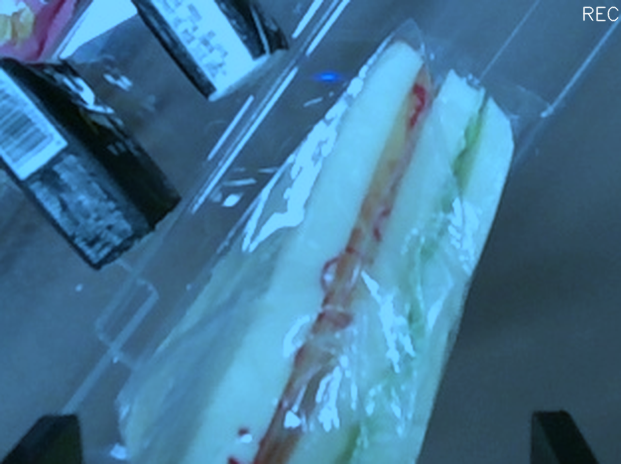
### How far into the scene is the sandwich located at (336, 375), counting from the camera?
Around 0.166 meters

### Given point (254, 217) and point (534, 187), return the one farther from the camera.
Point (534, 187)

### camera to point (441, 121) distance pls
Around 0.211 meters

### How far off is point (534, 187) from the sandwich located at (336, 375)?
Around 0.251 meters

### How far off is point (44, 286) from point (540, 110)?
Around 0.269 meters

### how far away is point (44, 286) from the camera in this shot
Around 0.406 meters

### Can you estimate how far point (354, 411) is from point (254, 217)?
Around 0.074 meters

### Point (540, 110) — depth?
Around 0.377 meters

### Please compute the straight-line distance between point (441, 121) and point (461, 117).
Around 0.008 meters

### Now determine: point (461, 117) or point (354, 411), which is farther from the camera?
Point (461, 117)

